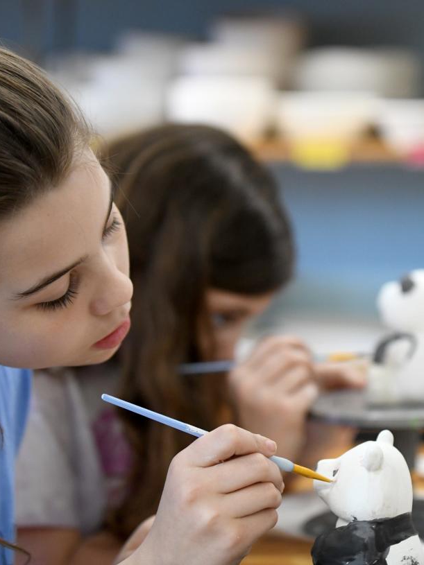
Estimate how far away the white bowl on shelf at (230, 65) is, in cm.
249.2
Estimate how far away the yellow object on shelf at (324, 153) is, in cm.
244.0
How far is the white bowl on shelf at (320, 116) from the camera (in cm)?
240.3
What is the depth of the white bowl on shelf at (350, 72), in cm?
247.1
